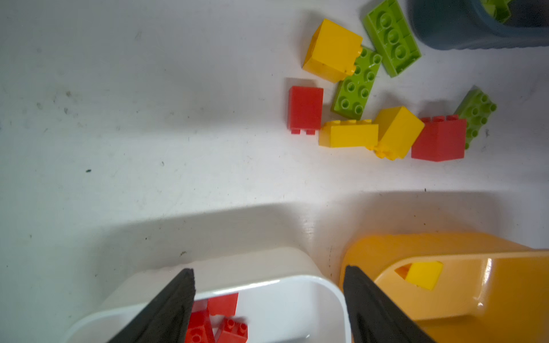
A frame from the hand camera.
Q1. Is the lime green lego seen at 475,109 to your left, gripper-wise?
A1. no

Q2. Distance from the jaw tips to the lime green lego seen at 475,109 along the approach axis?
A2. About 0.156 meters, forward only.

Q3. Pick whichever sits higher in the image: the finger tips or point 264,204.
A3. Point 264,204 is higher in the image.

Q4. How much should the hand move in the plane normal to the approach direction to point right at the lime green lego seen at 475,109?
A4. Shift 0.232 meters right and 0.047 meters up.

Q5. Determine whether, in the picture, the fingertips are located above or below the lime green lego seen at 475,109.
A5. The fingertips appear below the lime green lego seen at 475,109 in the picture.

